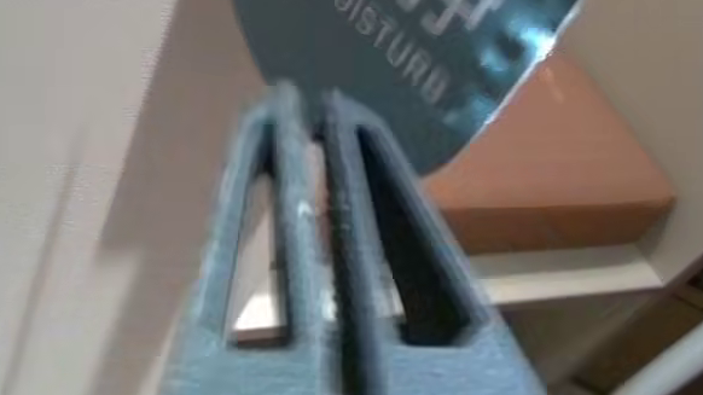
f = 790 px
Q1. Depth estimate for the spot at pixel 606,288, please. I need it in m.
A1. 0.929

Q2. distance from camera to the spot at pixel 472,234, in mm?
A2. 808

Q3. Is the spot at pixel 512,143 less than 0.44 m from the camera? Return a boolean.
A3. false

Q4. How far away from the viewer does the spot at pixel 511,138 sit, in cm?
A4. 86.3

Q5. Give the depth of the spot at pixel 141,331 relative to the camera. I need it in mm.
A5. 414

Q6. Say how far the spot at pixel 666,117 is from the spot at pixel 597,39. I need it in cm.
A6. 14.0

